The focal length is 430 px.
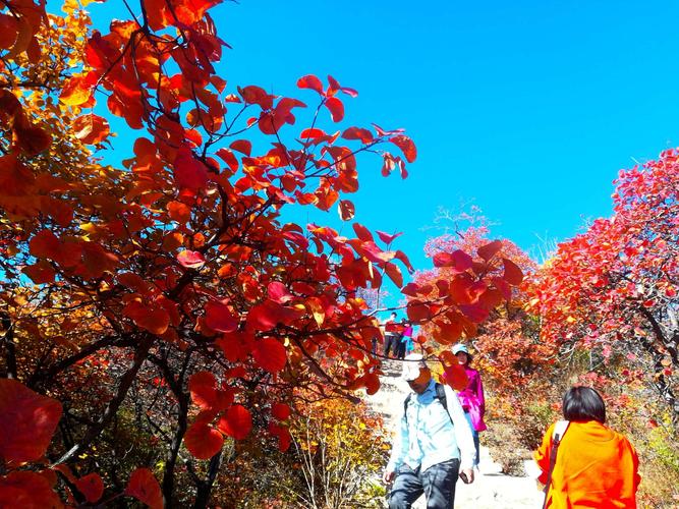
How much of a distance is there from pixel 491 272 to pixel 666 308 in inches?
188

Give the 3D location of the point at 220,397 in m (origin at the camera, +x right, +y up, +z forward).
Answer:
(-0.30, -0.37, 1.09)

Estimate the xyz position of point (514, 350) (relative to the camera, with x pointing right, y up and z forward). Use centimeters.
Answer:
(419, -230, 1023)

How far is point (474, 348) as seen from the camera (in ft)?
35.2

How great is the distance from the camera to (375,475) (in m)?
5.05

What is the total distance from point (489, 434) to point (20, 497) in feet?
26.4

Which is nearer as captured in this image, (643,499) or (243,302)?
(243,302)

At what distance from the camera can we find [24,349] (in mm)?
3012

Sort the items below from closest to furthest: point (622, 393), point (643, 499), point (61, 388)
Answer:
point (61, 388) < point (643, 499) < point (622, 393)

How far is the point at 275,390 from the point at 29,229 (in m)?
2.77

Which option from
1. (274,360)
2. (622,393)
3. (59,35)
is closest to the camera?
(274,360)

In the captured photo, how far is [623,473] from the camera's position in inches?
90.0

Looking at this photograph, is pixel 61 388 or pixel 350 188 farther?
pixel 61 388

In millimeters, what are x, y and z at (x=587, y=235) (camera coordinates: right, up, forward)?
(2939, 223, 5055)

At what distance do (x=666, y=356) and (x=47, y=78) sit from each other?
21.1ft

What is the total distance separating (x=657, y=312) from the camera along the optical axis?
4730 mm

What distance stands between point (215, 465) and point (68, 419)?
1.15 m

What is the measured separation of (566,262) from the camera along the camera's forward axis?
500 cm

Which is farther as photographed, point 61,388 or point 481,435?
point 481,435

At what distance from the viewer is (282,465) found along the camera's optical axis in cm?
468

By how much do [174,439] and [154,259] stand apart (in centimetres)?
163

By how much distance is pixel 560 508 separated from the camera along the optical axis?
237cm

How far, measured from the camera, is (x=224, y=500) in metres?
4.29
